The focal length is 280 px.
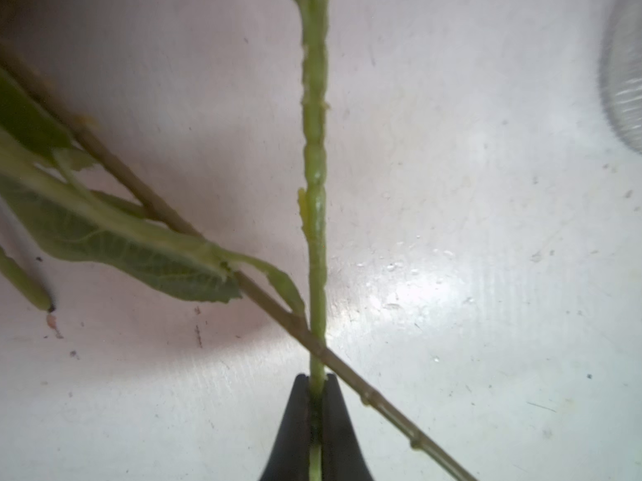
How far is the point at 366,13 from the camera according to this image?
0.104m

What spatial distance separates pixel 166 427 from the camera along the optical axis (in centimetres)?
12.6

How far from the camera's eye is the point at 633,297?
0.153m

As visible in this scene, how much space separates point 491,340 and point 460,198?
0.072 m

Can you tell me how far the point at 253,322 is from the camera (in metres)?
0.123

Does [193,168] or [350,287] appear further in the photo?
[350,287]

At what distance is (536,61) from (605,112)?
0.043 meters

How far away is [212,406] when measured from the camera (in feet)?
0.419

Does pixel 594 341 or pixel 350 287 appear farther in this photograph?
pixel 594 341

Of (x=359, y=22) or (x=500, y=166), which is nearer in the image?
(x=359, y=22)

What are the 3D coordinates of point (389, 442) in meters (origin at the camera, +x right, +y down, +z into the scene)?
(0.035, 0.098, 0.147)

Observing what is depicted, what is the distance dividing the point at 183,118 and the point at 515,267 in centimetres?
16.0

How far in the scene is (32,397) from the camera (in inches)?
4.49

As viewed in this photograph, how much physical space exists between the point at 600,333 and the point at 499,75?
140 millimetres

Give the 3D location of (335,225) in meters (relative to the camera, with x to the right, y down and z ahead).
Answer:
(0.006, -0.006, 0.119)

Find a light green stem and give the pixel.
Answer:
[315, 163]

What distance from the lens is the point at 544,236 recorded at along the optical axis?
5.39 inches

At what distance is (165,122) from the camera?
0.332ft

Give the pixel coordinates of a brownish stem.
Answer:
(382, 403)
